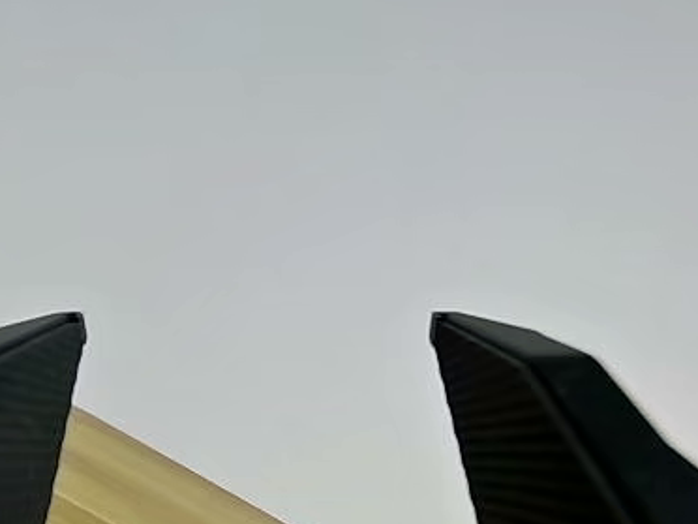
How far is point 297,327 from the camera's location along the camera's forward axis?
0.646 meters

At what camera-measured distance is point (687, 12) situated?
625mm

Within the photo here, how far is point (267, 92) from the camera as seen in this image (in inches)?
24.63

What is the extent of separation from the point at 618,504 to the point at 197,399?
637 mm

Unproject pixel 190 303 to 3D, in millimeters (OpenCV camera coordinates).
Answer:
(-185, 48, 645)

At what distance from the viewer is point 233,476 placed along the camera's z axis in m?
0.652

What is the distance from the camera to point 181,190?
0.634 meters

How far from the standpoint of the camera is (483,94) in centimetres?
62.8

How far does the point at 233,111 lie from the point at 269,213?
0.393ft

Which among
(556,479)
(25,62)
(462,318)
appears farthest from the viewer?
(25,62)

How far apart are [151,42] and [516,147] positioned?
16.27 inches

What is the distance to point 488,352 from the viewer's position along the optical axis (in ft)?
0.274

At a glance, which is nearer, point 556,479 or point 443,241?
point 556,479

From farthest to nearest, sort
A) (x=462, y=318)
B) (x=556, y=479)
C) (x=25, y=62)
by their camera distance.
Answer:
(x=25, y=62), (x=462, y=318), (x=556, y=479)

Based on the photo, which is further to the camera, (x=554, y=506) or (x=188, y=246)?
(x=188, y=246)

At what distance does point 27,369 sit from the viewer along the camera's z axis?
0.247 feet

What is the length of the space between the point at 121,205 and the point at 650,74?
576 millimetres

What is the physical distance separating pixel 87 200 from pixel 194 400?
26.9 cm

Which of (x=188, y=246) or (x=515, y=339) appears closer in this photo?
(x=515, y=339)

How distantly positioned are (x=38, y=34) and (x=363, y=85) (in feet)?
1.229

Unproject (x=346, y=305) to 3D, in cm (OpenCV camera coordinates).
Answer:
(-0.4, 4.9, 64.6)

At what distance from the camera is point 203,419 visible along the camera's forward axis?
25.54 inches

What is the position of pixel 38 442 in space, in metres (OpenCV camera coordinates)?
(-0.047, 0.027, 0.080)
